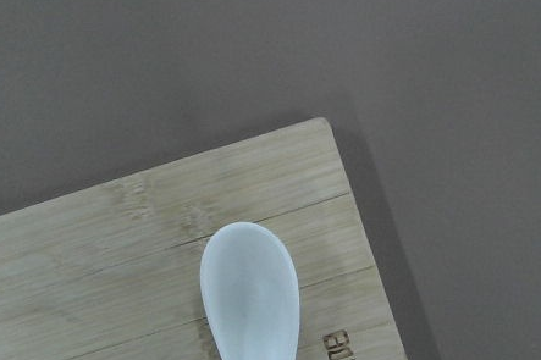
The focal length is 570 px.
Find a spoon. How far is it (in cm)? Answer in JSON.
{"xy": [247, 271], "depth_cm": 21.7}
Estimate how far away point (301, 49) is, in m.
0.251
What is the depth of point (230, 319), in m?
0.214
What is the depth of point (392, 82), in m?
0.249
